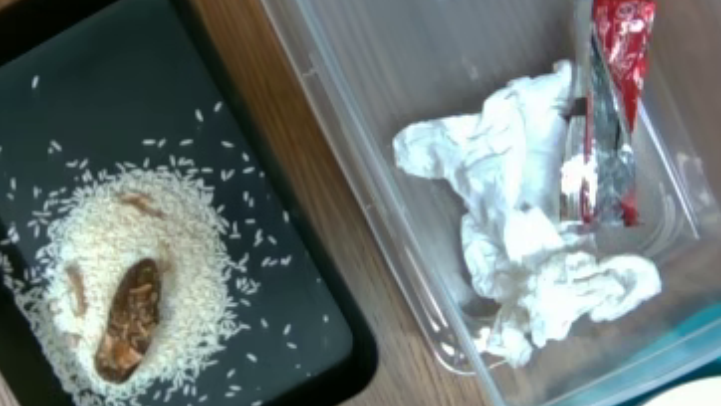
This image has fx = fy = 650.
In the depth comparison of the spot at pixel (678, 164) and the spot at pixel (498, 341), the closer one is the spot at pixel (498, 341).
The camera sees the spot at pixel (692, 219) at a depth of 405 millimeters.
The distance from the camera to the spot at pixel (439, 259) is 389 millimeters.
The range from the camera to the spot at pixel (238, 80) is 376 millimeters.
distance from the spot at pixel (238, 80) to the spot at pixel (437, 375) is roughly 212 millimeters
